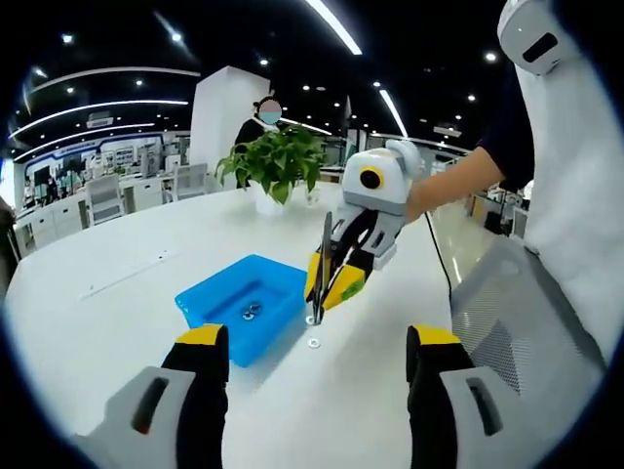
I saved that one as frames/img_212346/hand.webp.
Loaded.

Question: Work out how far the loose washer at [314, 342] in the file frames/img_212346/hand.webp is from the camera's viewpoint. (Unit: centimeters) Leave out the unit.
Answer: 24.1

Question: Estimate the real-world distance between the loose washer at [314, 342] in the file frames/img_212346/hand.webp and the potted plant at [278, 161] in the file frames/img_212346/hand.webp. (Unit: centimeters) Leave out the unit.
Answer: 51.8

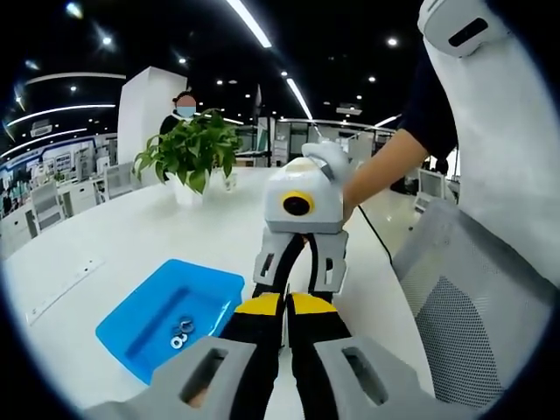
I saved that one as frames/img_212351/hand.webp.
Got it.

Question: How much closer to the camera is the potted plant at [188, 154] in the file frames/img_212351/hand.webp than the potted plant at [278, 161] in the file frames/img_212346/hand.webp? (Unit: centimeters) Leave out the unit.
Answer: 9.6

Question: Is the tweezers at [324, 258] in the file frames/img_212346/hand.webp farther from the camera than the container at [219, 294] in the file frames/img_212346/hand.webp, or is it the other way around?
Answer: container

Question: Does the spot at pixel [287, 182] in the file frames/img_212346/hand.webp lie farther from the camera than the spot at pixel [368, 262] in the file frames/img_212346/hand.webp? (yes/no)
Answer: yes

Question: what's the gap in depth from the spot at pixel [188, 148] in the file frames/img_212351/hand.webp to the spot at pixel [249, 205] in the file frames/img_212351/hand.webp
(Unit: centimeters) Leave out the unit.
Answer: 17.5

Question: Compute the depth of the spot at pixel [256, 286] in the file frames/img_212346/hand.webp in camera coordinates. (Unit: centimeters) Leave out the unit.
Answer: 34.0

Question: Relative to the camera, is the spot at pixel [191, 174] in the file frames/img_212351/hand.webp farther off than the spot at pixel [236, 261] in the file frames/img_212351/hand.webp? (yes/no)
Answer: yes

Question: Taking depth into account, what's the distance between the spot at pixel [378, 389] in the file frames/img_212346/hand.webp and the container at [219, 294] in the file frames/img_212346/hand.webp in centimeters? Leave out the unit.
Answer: 25.5

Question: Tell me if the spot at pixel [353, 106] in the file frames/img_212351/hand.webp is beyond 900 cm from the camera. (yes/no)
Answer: no

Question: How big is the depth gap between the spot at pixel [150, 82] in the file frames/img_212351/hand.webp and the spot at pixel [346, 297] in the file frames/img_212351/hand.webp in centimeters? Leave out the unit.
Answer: 168.1

